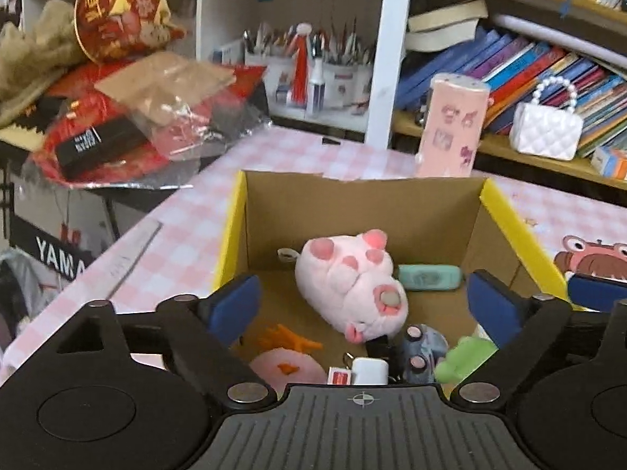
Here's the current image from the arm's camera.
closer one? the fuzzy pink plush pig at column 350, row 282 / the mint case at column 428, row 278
The nearer one is the fuzzy pink plush pig.
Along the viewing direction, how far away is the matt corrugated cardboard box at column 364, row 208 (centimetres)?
37.2 centimetres from the camera.
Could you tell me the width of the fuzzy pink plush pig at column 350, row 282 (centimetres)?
Approximately 7.7 centimetres.
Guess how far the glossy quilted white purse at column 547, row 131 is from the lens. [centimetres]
Around 63.1 centimetres.
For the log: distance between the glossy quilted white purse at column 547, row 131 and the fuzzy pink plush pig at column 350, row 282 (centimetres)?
Estimated: 48.8 centimetres.
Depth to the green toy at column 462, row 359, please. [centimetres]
I'd say 24.7 centimetres.
